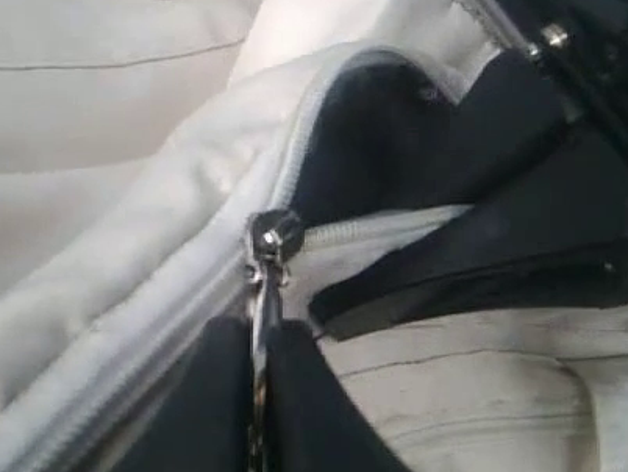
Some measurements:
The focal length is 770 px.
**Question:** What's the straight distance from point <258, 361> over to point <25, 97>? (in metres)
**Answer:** 0.201 m

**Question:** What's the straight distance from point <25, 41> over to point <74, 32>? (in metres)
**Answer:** 0.026 m

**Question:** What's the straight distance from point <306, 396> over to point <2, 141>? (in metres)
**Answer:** 0.196 m

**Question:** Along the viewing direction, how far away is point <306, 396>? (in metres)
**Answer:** 0.093 m

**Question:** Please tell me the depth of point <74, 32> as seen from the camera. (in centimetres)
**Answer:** 30.1 cm

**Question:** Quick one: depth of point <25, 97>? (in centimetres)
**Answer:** 26.7 cm

